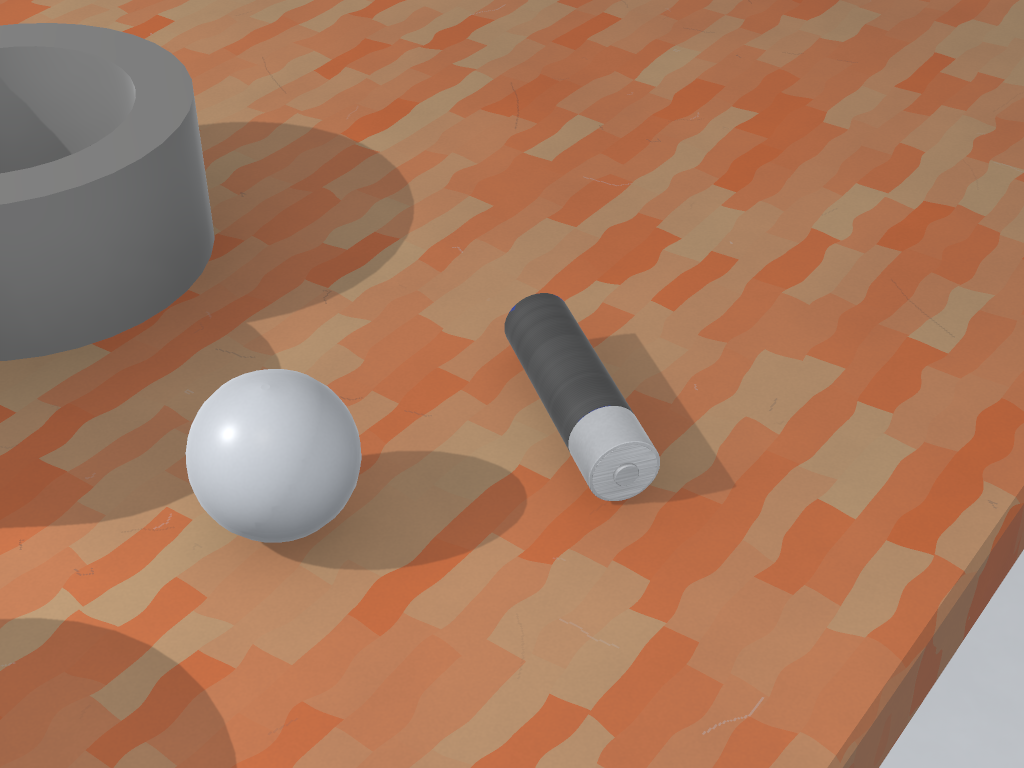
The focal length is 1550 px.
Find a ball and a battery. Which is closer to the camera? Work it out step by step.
Ball: pixel (273, 455), depth ~ 33.7 cm
Battery: pixel (581, 398), depth ~ 37.7 cm
Depths: 33.7 < 37.7
Answer: ball
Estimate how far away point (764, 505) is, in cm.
37.2
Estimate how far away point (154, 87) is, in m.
0.441
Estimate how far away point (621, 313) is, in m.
0.435
